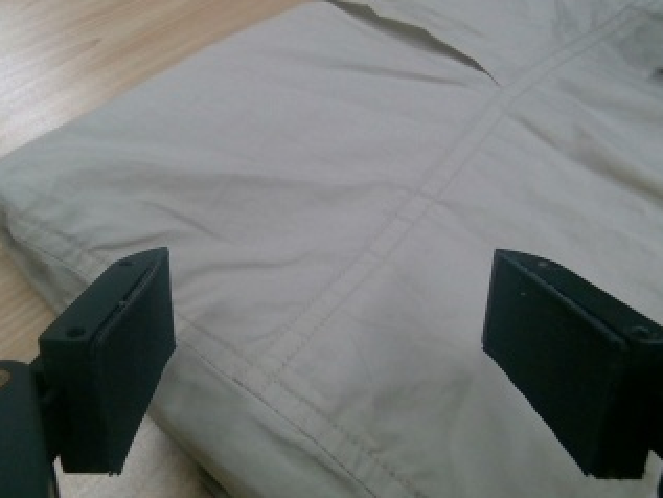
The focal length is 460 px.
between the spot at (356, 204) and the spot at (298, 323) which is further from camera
the spot at (356, 204)
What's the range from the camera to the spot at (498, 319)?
9.2 cm
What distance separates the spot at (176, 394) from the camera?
9.0 cm
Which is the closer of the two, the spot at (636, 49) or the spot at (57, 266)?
the spot at (57, 266)
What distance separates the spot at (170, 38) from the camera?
20.6 cm
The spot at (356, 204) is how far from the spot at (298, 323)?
6.1 cm
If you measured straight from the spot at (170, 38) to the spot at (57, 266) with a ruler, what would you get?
14.7 cm
